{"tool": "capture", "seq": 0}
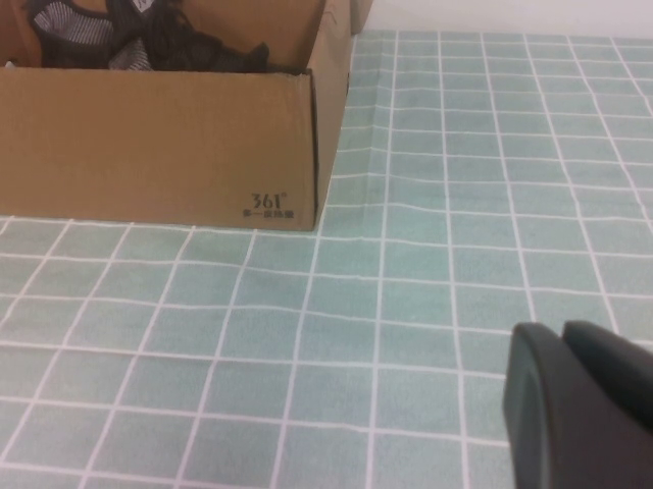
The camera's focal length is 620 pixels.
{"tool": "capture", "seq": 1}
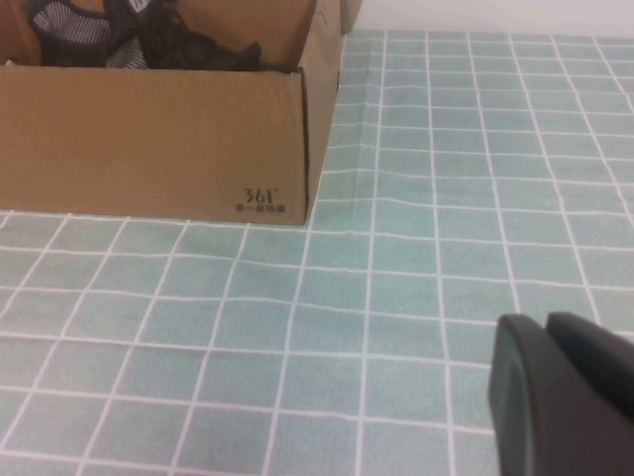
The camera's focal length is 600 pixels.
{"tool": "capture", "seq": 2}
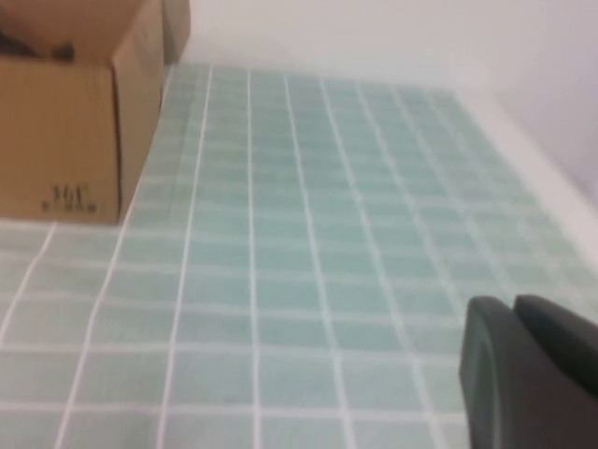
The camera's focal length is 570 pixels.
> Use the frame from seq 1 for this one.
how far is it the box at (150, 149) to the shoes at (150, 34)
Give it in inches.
6.8in
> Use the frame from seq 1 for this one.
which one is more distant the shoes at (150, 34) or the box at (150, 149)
the shoes
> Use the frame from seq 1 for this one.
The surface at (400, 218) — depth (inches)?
17.7in
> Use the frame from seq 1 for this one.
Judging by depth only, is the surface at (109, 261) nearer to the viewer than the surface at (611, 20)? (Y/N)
Y
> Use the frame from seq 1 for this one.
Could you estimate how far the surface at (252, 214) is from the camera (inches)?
17.3in
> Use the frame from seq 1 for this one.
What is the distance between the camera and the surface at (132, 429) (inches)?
12.5in
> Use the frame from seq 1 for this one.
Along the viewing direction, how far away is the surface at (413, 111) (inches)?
22.2in
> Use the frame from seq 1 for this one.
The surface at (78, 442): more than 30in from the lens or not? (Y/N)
N
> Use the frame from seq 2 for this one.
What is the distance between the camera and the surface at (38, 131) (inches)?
12.8in
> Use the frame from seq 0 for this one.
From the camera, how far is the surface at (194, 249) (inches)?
17.1in
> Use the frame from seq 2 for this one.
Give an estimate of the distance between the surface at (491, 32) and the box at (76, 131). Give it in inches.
18.7in
